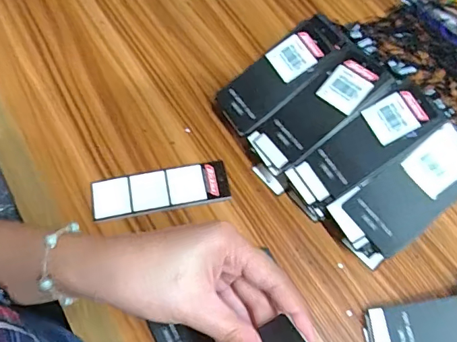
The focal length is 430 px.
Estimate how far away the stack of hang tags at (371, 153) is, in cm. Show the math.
Opposite edges: (295, 203), (427, 98)
Physical span ≈ 14.2 cm
Span in pixels = sqrt((427 - 295)^2 + (203 - 98)^2) = 169 px
Distance from the camera = focal length * physical span / span in pixels = 430 * 14.2 / 169 = 36.1 cm
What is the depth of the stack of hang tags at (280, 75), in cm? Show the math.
Opposite edges: (224, 119), (336, 27)
Physical span ≈ 13.2 cm
Span in pixels = sqrt((336 - 224)^2 + (119 - 27)^2) = 145 px
Distance from the camera = focal length * physical span / span in pixels = 430 * 13.2 / 145 = 39.1 cm
